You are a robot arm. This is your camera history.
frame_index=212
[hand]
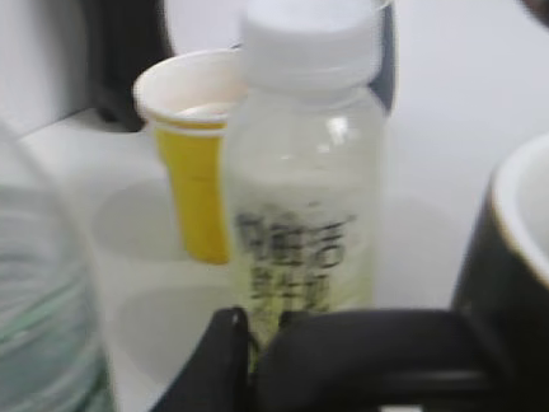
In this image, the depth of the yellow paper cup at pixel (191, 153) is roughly 10.3 in.
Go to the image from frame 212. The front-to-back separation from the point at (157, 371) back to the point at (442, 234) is 2.7 in.
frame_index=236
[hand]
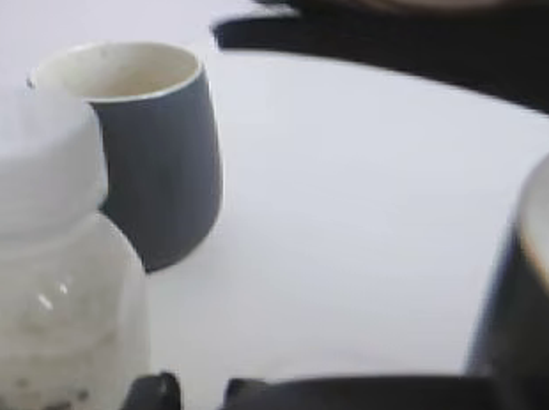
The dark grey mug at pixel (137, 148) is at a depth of 14.2 in.
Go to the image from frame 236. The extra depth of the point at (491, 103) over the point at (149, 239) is 7.3 in.
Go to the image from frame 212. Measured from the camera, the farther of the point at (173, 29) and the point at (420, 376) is the point at (173, 29).
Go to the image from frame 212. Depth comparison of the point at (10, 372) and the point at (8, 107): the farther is the point at (8, 107).
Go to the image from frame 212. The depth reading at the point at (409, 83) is 18.2 in.
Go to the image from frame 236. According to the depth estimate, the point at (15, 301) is 6.9 in from the camera.
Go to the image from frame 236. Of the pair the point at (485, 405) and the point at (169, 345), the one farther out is the point at (169, 345).
